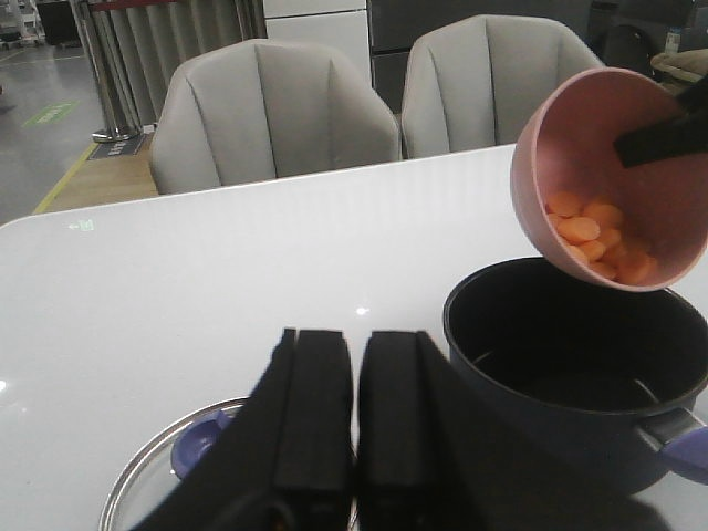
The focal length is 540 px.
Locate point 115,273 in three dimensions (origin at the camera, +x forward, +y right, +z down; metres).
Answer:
(0.662, -0.290, 0.040)

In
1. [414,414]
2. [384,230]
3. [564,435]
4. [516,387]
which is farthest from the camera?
[384,230]

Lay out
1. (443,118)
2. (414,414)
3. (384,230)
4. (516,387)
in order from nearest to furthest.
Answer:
(414,414) → (516,387) → (384,230) → (443,118)

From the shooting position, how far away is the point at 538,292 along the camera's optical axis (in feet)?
1.473

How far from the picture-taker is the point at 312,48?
1145mm

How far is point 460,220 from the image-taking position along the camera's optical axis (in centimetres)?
70.9

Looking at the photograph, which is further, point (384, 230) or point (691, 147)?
point (384, 230)

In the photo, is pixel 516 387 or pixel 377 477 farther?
pixel 516 387

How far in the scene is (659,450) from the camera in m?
0.288

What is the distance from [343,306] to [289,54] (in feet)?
2.435

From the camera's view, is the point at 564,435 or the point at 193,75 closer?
the point at 564,435

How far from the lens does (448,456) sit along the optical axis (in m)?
0.070

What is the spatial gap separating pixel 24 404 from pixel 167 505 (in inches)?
19.76

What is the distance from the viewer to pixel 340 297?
578 mm

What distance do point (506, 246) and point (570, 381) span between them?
0.234 metres

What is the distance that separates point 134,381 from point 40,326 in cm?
16.4

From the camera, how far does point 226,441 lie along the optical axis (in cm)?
7.3

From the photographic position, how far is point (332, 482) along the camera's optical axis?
0.228 ft

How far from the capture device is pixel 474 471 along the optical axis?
6.4 cm

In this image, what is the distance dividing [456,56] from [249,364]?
90.7cm

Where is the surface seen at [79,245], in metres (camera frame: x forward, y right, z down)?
(0.731, -0.369, 0.005)

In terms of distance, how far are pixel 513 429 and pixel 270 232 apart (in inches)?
26.16

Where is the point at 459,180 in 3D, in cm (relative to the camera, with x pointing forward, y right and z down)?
(82.0, 15.8, -9.1)
